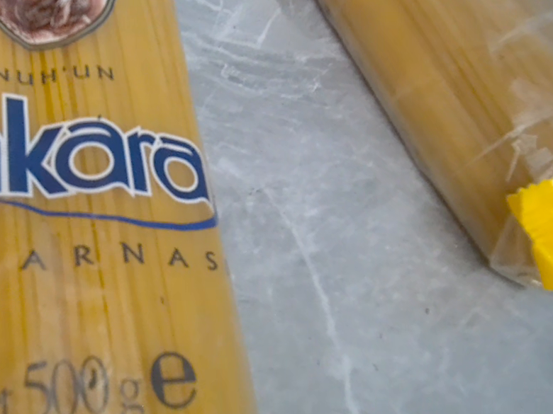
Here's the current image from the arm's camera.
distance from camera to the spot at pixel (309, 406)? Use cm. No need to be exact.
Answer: 12 centimeters.
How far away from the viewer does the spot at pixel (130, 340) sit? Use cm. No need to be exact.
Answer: 8 centimeters.
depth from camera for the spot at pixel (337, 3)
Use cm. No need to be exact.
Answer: 18 centimeters.
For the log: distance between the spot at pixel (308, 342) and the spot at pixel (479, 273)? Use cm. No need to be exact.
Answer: 6 centimeters.
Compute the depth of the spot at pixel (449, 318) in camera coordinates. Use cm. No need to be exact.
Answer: 15 centimeters.
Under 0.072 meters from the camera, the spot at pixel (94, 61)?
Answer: No.
